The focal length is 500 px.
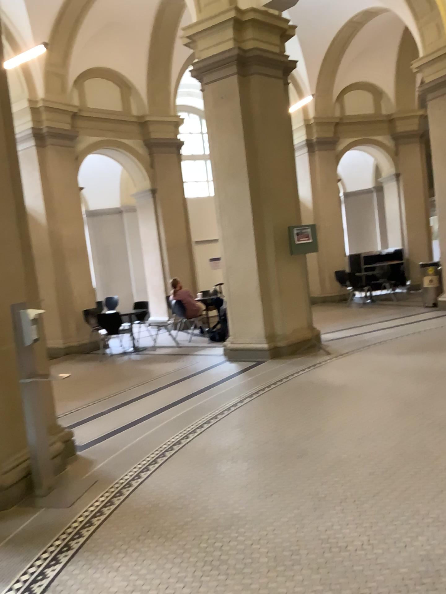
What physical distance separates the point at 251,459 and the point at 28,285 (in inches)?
85.8

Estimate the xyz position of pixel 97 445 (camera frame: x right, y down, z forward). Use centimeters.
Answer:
(-108, 129, 425)

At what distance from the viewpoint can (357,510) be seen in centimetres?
276

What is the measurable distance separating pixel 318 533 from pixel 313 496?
391 mm

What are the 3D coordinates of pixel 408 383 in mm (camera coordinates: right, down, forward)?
(1856, 880, 4988)

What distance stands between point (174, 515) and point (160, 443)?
3.99ft

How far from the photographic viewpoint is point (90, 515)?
10.1 feet

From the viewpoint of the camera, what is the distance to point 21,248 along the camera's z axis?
3824 millimetres

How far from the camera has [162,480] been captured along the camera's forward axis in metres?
3.43

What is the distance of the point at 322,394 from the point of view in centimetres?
495

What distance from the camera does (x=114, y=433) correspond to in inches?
177

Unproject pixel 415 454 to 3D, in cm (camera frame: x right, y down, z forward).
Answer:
(130, 108, 337)

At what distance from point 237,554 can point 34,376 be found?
6.62 feet

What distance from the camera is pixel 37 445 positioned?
3434mm

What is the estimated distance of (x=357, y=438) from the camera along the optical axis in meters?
3.77

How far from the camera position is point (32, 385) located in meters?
3.43

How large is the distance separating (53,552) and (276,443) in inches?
70.3
